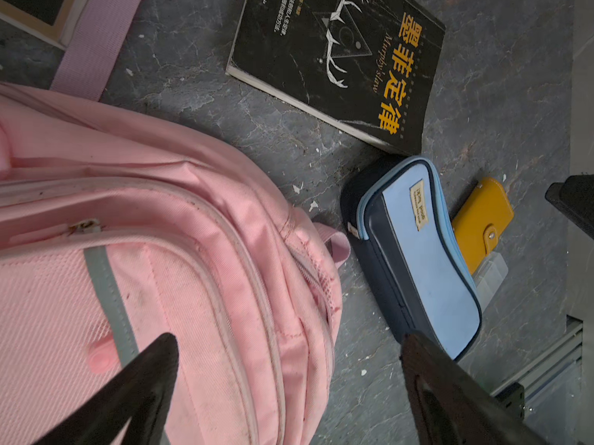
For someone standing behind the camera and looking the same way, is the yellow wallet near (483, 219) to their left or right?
right

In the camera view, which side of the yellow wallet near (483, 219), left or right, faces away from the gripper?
right

